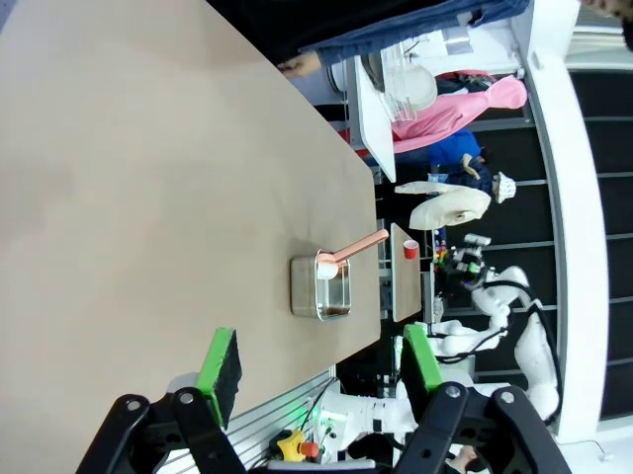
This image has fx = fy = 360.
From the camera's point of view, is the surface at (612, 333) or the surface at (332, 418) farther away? surface at (612, 333)
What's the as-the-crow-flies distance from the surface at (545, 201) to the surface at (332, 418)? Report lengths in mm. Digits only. 4524
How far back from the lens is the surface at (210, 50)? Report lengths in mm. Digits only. 451
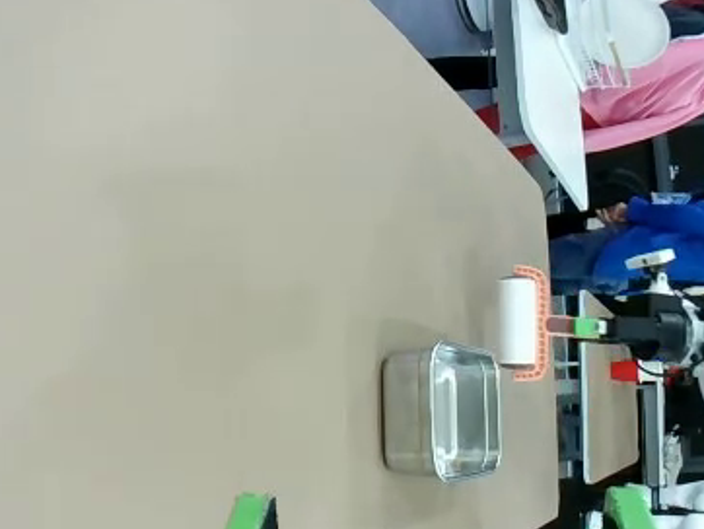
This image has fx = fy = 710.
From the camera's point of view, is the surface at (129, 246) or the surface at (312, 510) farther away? surface at (312, 510)
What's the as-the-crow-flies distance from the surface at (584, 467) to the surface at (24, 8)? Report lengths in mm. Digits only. 2002
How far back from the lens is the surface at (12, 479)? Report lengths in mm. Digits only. 296
